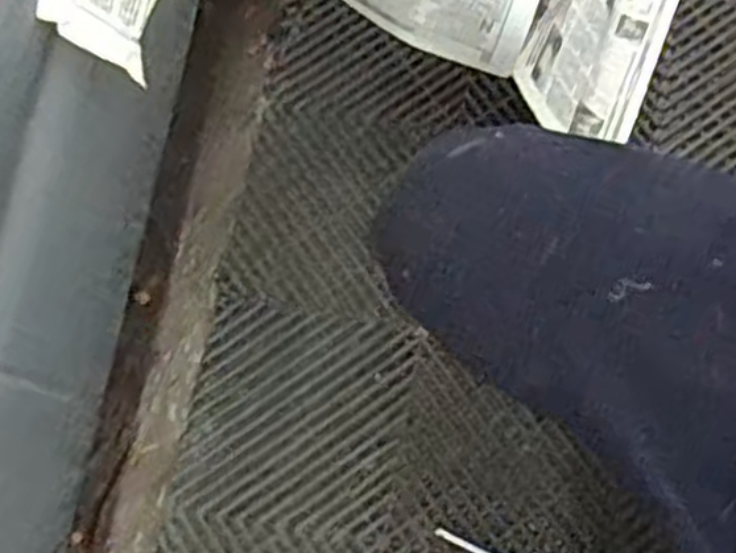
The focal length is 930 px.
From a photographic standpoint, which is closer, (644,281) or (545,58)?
(644,281)

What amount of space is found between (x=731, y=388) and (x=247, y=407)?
51.1 cm

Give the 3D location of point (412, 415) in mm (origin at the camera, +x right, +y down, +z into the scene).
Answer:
(43, 129, 874)

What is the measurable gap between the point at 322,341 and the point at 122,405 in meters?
0.19

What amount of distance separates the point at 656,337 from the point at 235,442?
48.5 cm

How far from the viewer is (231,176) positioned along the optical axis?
96.6cm

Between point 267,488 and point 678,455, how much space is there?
0.46 metres

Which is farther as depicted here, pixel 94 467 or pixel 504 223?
pixel 94 467

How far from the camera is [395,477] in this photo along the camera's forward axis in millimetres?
862

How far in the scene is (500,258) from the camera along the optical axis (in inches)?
21.89

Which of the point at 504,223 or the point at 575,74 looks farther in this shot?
the point at 575,74

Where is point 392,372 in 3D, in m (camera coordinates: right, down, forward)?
(0.025, 0.091, 0.890)

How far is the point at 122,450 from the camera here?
3.003ft

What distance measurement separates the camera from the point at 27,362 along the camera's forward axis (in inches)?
21.10

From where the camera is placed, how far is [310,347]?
91.6 centimetres

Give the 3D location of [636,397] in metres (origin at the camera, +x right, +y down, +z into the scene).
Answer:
(0.156, 0.071, 0.523)

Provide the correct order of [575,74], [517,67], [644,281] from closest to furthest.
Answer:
[644,281]
[517,67]
[575,74]

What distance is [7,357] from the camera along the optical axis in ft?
1.71

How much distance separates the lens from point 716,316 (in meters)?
0.52

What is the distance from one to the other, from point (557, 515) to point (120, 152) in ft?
1.60

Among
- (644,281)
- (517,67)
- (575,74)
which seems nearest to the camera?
(644,281)

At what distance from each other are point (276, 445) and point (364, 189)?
10.41 inches

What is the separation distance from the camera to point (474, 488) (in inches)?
33.34
